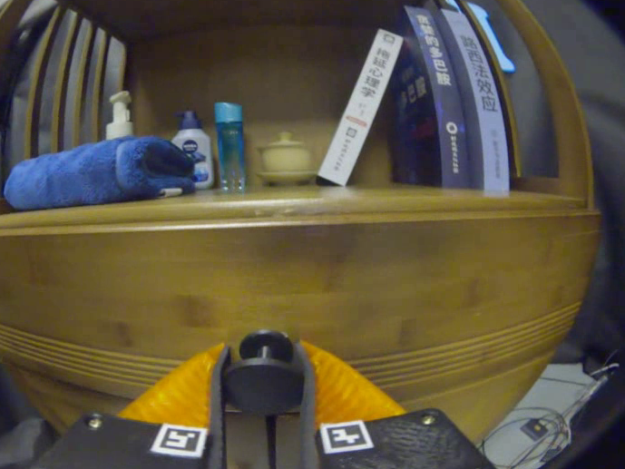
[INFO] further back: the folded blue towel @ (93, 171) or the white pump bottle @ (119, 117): white pump bottle
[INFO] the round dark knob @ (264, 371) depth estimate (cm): 10.8
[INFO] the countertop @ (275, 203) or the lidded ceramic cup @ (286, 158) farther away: lidded ceramic cup
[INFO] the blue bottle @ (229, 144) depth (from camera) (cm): 38.0
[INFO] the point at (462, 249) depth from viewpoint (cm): 14.5
